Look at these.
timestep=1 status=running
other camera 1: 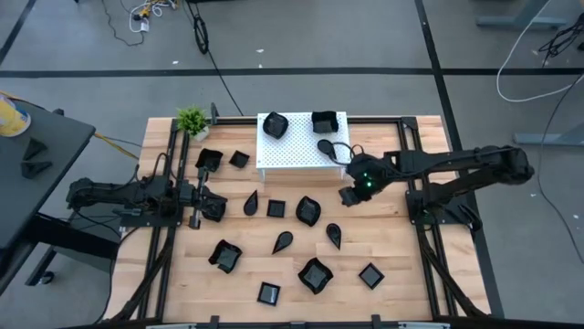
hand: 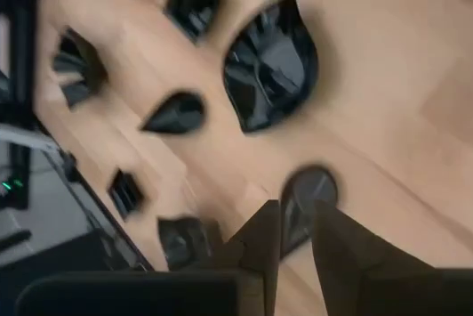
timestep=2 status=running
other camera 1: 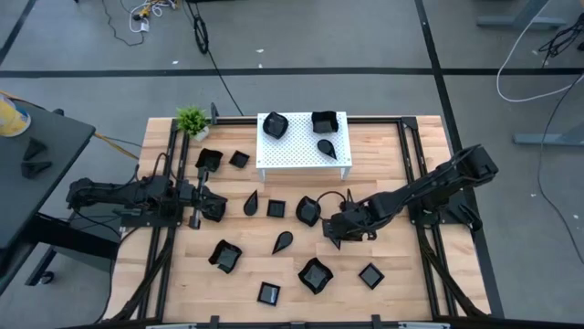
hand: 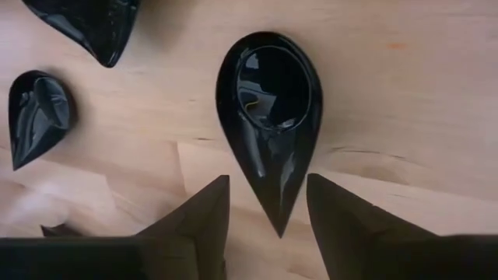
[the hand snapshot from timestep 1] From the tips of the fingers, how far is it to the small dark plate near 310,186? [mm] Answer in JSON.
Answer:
{"answer_mm": 137}
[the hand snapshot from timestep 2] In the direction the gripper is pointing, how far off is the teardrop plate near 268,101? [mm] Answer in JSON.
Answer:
{"answer_mm": 20}
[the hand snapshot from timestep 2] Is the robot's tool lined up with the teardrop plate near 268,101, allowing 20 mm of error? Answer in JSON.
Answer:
{"answer": false}
